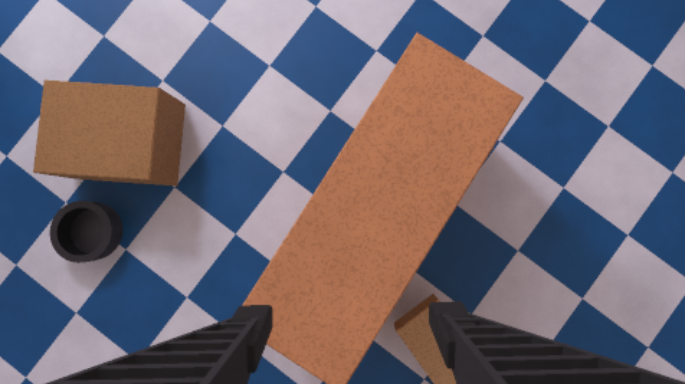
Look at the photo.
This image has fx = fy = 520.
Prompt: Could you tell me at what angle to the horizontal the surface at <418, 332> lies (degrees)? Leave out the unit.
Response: 0

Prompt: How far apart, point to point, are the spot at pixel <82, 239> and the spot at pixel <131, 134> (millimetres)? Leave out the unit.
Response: 93

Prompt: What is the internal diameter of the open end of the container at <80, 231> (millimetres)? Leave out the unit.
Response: 31

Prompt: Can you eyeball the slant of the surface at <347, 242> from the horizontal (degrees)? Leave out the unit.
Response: 0

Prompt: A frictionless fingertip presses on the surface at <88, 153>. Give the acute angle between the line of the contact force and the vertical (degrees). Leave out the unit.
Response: 0

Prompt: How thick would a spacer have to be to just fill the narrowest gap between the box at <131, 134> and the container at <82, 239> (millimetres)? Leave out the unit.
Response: 15

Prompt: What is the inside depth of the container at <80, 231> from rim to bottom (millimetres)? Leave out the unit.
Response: 14

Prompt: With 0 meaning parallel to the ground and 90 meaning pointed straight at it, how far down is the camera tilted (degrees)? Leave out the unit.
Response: 85

